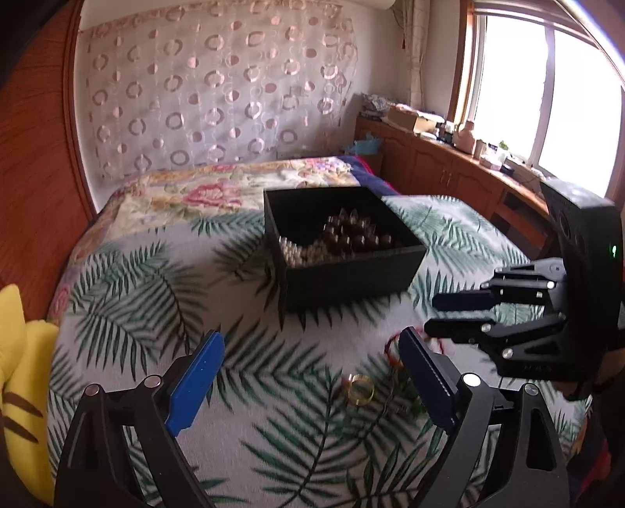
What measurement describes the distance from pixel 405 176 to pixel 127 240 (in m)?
1.77

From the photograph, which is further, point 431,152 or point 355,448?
point 431,152

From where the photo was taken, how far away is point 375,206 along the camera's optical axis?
266 mm

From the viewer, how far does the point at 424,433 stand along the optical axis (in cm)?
12.9

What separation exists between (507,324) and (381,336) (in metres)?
0.17

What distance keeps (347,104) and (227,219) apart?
2.09m

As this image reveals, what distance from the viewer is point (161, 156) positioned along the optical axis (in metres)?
1.51

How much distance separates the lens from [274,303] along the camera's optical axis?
0.690 feet

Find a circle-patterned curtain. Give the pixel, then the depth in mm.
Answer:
(219, 98), 1417 mm

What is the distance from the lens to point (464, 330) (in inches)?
5.47

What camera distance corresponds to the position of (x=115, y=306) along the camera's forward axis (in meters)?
0.18

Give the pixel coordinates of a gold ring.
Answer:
(358, 387)

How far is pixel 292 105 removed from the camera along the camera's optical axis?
1669mm

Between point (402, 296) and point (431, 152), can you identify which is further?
point (431, 152)

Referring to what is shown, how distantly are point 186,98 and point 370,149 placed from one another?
1.51 meters

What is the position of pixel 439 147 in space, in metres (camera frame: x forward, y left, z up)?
(1.256, -0.819, 0.764)

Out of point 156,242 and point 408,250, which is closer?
point 408,250

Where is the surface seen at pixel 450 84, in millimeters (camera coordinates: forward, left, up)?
(1286, -1120, 1470)

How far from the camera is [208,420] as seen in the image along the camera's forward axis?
128mm

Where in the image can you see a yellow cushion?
[24, 375]

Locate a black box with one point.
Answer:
[344,250]
